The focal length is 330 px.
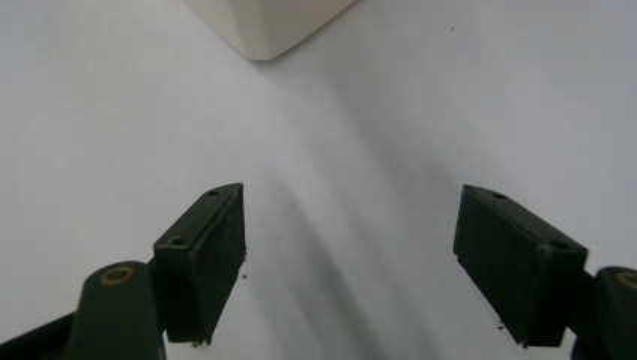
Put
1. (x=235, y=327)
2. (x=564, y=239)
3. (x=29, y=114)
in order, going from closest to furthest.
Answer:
(x=564, y=239) < (x=235, y=327) < (x=29, y=114)

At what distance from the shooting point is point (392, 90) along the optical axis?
0.519ft

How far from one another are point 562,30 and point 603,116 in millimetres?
50

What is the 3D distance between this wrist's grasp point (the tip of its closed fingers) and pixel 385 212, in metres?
0.038

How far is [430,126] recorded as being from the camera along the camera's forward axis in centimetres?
15.4

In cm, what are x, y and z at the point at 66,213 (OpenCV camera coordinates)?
(-10.9, 1.4, 14.0)

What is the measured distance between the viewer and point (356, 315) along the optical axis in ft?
0.435

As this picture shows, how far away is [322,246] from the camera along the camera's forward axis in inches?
5.48

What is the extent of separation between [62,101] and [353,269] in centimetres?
15.6

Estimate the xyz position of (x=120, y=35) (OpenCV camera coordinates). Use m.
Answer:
(-0.098, -0.073, 0.162)

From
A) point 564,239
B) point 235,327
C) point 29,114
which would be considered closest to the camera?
point 564,239

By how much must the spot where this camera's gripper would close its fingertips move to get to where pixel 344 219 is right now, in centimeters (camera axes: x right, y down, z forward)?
(0.3, 0.9, 3.0)

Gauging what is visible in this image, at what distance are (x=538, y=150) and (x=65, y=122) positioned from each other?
0.222 metres

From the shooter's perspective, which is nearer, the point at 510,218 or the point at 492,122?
the point at 510,218

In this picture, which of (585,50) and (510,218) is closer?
(510,218)

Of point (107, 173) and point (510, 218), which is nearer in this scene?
point (510, 218)

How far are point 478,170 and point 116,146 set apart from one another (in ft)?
0.546

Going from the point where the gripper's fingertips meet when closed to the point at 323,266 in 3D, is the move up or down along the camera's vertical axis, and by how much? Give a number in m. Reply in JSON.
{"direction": "down", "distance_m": 0.028}

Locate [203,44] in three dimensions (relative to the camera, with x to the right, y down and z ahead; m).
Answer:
(-0.057, -0.069, 0.162)

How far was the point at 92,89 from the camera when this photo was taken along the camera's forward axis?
0.508 feet

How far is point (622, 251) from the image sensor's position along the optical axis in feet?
0.467

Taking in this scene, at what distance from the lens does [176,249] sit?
0.066 metres

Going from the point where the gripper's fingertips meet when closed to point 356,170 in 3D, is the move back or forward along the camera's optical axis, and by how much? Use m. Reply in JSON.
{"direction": "forward", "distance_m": 0.036}

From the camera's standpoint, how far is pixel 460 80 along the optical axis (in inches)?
6.34

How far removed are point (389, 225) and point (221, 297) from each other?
0.083 metres

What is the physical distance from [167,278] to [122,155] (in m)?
0.104

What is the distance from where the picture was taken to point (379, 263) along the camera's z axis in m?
0.138
